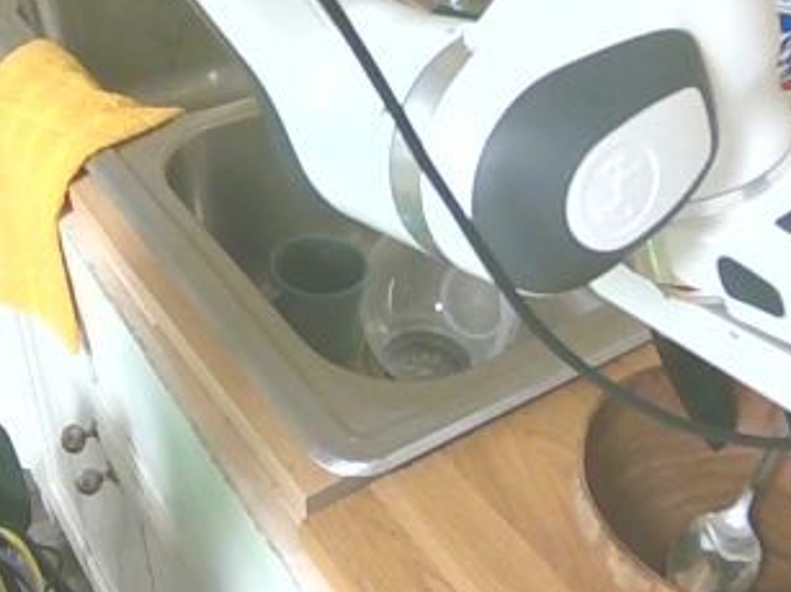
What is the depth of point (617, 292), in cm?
55.1
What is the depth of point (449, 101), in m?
0.352
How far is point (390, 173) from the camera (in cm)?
37.8
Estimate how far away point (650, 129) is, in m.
0.343
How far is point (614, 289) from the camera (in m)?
0.552
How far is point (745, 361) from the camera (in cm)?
46.7
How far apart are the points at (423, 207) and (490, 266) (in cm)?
3.3
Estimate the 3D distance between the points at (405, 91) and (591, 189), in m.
0.079
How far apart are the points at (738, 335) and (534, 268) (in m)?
0.163
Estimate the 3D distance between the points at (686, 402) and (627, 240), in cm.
25.5
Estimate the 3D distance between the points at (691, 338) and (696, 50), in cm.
19.7
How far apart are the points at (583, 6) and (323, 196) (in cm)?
14.3
